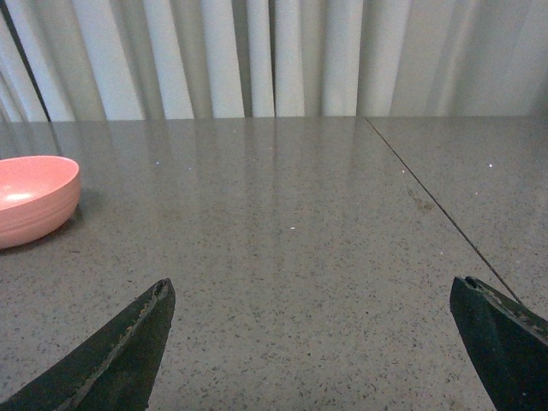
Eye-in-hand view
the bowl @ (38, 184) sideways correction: 27.9 cm to the left
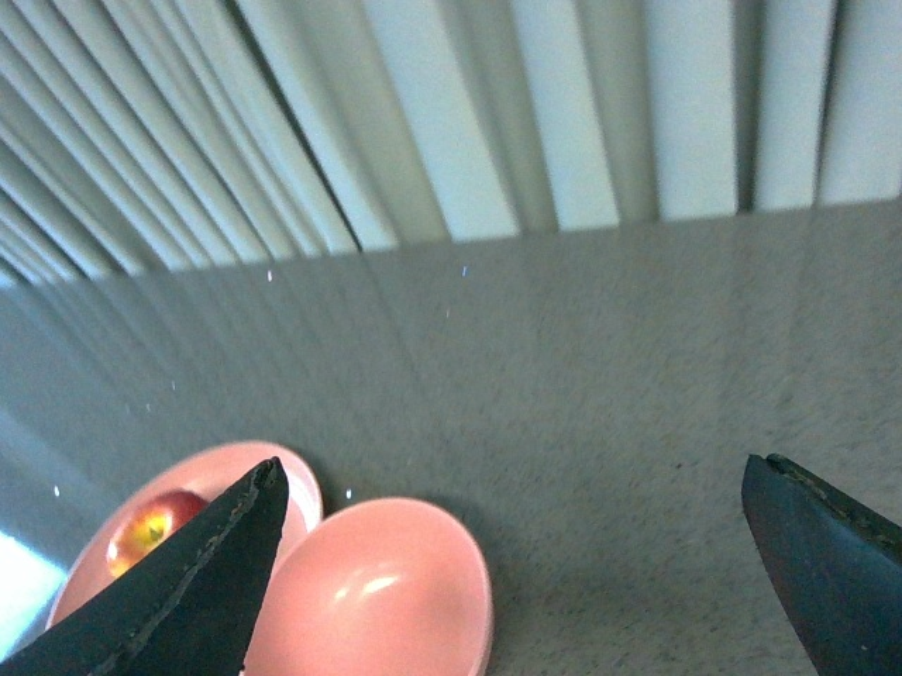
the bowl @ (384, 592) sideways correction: 5.0 cm to the left
